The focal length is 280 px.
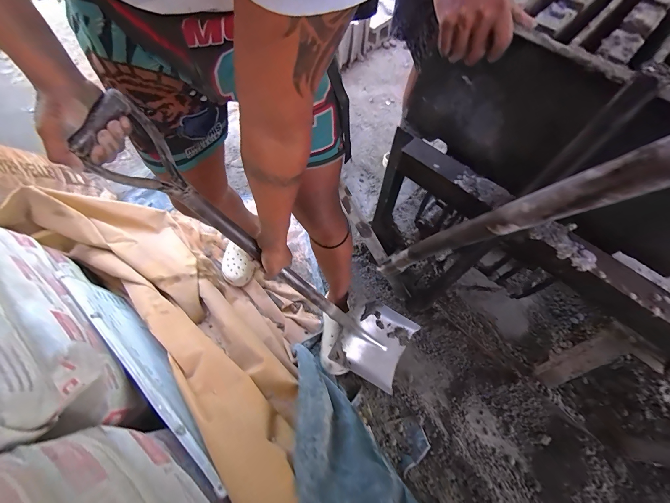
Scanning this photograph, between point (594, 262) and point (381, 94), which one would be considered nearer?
point (594, 262)

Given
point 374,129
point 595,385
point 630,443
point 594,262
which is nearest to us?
point 594,262

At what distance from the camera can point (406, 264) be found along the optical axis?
770 millimetres

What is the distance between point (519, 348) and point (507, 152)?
2.749 feet

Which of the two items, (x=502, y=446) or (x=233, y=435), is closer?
(x=233, y=435)

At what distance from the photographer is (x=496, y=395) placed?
95.9cm

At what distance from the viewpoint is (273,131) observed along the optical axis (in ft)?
1.104

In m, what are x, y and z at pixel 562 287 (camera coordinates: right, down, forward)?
(0.904, 0.143, 1.128)

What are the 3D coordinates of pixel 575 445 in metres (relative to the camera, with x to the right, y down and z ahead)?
(0.745, 0.600, 0.879)

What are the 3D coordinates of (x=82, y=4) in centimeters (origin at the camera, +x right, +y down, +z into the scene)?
(-32.6, -31.8, 36.5)

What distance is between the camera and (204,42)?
0.369m

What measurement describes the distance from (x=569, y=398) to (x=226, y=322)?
3.750 feet

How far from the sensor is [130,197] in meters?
1.249

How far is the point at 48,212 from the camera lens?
2.591 ft

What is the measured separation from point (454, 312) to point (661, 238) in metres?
0.674

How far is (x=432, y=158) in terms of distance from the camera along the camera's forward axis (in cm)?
61.8

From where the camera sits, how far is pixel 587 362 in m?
0.839

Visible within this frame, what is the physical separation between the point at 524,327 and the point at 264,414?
1.005m

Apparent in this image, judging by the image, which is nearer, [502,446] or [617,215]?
[617,215]

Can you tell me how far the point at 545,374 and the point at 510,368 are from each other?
10.1 cm

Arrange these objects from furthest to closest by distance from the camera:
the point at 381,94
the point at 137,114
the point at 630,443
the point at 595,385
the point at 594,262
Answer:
the point at 381,94
the point at 595,385
the point at 630,443
the point at 594,262
the point at 137,114

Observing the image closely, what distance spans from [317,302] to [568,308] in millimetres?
1030

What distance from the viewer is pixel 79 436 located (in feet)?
1.206
